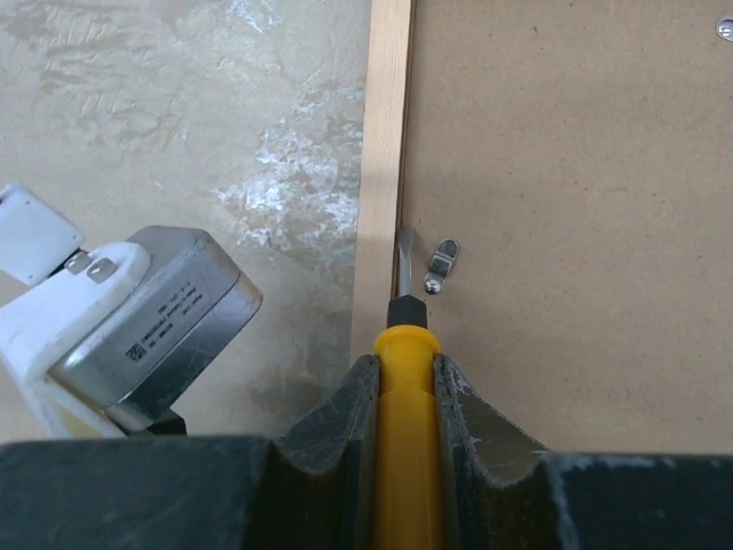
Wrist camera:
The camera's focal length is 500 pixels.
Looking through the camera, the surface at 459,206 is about 192 mm away.
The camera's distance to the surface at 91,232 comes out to 238 mm.
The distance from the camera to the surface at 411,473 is 97 mm.
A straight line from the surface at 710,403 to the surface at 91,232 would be 269 mm long.
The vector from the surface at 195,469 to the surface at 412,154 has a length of 176 mm.
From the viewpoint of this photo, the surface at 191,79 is 221 mm away.
